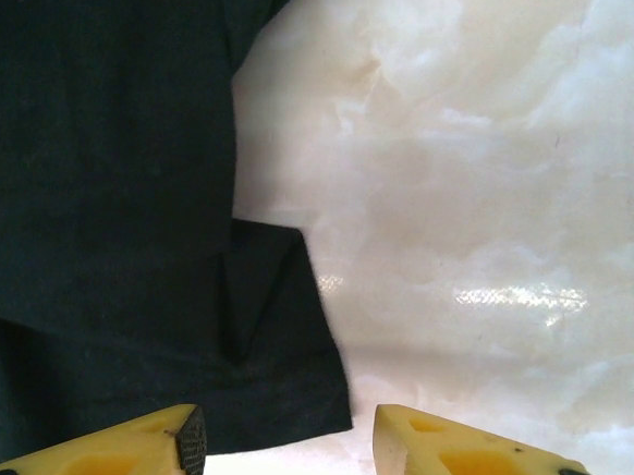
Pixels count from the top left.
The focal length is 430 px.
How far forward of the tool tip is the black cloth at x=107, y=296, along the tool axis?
4.7 cm.
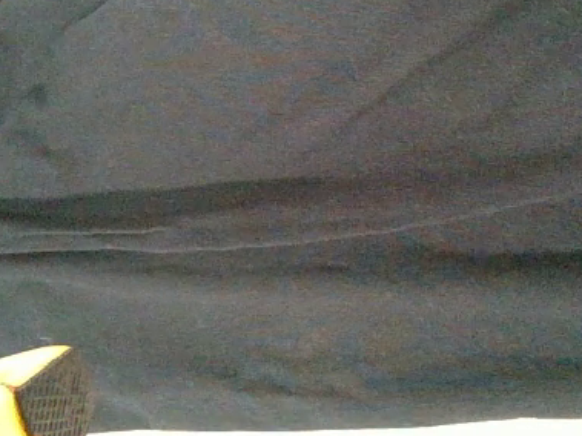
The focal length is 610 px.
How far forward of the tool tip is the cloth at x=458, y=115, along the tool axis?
12.0 cm.
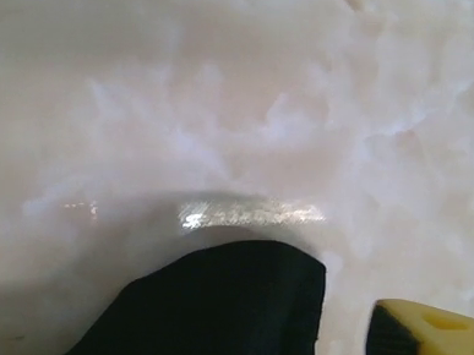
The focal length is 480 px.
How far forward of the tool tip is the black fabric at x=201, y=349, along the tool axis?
1.9 cm.
